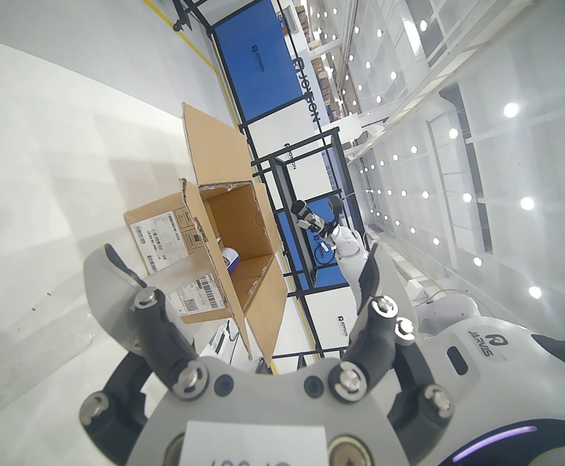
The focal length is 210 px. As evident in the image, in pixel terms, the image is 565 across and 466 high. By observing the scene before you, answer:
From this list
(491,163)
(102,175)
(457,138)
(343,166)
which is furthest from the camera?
(457,138)

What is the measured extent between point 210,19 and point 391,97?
12.327ft

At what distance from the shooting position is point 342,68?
15.985ft

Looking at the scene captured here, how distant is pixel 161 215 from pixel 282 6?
13.852 feet

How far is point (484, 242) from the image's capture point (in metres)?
3.831

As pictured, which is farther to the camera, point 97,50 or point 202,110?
point 202,110

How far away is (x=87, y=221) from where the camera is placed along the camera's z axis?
30.9 centimetres

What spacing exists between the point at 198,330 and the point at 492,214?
16.824 ft

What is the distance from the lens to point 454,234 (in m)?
4.366

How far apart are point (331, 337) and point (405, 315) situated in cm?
403.8

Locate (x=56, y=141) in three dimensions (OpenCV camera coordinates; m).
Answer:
(-0.315, -0.141, 0.287)

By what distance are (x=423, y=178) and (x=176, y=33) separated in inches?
206.77

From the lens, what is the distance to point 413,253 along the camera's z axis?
5.469 metres

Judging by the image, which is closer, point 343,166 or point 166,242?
point 166,242

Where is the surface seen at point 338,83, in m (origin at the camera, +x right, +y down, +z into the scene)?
(1.678, -3.772, 5.038)

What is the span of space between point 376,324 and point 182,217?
0.335 meters

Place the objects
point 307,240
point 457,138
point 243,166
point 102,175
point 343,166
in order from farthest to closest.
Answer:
point 457,138 → point 307,240 → point 343,166 → point 243,166 → point 102,175

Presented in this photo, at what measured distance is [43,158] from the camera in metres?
0.267

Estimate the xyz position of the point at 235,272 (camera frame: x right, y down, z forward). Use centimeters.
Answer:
(-9.5, 9.8, 58.9)

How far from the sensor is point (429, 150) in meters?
4.296

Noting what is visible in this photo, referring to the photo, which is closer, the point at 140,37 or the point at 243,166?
the point at 243,166

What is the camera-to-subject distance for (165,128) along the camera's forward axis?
54.6 cm

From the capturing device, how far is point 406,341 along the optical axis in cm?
7.7
